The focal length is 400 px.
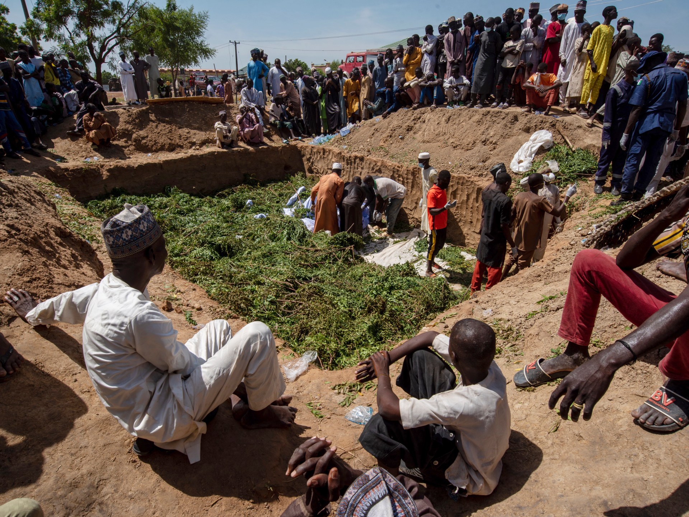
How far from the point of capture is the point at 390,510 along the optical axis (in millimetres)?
1787

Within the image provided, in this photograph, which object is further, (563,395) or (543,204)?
(543,204)

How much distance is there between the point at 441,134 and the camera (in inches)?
403

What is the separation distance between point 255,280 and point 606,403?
4.68 metres

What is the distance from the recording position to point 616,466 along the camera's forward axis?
2.19 m

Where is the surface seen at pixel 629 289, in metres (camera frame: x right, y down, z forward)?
(1.68, 0.18, 2.33)

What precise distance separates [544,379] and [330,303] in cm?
316

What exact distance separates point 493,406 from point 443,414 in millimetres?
271

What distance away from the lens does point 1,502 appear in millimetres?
2057

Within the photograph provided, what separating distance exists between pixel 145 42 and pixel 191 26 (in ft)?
17.7

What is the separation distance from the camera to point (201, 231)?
311 inches

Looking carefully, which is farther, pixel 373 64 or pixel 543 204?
pixel 373 64

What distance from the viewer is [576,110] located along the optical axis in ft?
28.2

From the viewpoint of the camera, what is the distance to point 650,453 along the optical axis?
220 cm

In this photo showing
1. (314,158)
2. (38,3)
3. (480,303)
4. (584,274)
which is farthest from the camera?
(38,3)

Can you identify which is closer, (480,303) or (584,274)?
(584,274)

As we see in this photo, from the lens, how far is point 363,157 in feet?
36.1

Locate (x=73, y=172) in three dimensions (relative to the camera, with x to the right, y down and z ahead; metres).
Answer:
(-6.44, -2.04, 9.41)

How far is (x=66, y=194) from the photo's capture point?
27.2ft

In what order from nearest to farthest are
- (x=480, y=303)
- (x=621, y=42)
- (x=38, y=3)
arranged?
(x=480, y=303) → (x=621, y=42) → (x=38, y=3)

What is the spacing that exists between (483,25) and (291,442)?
11.0 m

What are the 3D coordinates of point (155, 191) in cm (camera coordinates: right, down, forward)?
(-515, -182, 1080)

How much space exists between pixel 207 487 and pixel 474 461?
153 cm
